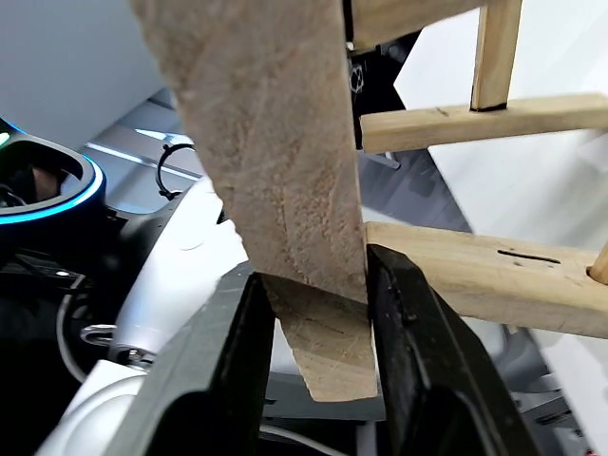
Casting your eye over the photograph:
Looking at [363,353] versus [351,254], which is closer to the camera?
[351,254]

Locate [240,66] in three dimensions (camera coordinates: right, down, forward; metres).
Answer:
(-0.013, -0.032, 0.052)

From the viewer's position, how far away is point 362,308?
8.4cm

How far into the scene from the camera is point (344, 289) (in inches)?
3.10

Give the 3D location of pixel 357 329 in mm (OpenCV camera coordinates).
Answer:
(14, 27, 90)

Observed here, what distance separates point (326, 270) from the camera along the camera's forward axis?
0.075 metres

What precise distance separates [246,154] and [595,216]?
0.969 feet

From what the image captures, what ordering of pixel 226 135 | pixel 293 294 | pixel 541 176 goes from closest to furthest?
pixel 226 135 < pixel 293 294 < pixel 541 176

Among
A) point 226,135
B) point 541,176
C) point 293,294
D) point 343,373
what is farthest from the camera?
point 541,176

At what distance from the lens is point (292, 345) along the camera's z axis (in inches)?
3.87

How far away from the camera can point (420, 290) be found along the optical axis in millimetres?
66

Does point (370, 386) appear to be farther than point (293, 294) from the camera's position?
Yes

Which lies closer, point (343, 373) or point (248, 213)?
point (248, 213)

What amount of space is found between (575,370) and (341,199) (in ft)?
0.882

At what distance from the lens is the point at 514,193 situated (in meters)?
0.309

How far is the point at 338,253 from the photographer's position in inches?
2.82

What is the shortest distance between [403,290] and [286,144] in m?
0.041

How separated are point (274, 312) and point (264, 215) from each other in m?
0.033

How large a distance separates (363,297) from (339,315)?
10 mm

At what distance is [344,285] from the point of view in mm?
78

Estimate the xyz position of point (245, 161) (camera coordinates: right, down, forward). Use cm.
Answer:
(-1.4, -1.7, 6.0)

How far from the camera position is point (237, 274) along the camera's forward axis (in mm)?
75

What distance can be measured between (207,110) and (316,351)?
0.260 ft
